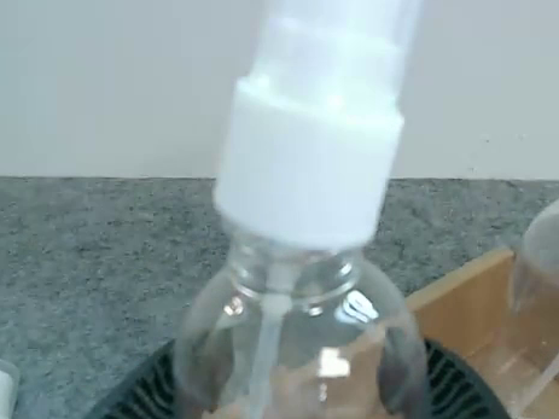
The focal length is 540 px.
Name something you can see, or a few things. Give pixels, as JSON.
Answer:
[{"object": "clear bottle", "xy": [295, 341]}]

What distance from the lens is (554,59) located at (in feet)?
0.884

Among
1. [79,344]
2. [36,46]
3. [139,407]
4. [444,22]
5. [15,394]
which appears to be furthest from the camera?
[36,46]

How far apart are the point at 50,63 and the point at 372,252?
19.4cm

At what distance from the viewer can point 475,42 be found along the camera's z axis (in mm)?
268

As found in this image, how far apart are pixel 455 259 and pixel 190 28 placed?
0.171 metres

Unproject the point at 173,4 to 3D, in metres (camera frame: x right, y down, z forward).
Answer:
(-0.051, -0.099, 0.271)

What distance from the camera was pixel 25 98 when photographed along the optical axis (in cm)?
30.6

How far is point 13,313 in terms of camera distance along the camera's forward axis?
23.2cm

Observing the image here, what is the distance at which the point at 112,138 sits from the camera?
314 mm

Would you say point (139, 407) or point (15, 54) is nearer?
point (139, 407)

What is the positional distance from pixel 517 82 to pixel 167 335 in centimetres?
21.1

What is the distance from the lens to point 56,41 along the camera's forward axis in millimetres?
287

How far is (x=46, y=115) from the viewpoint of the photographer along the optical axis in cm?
31.0

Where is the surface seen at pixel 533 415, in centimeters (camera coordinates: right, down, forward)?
(8.4, 6.8, 17.5)

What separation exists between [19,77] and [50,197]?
65 millimetres

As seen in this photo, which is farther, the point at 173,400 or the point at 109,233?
the point at 109,233

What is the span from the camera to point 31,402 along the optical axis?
19.3 cm
